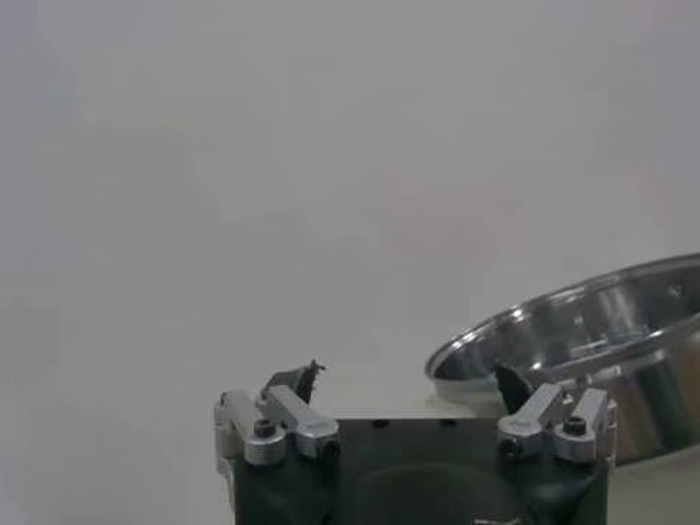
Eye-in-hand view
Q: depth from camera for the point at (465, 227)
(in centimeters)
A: 73.1 centimeters
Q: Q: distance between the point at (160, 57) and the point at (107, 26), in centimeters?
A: 7.2 centimeters
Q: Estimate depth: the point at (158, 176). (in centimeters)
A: 65.4 centimeters
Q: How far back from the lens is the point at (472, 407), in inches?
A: 14.6 inches
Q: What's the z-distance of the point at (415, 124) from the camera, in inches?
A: 28.4 inches
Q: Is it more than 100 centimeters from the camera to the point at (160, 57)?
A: nope
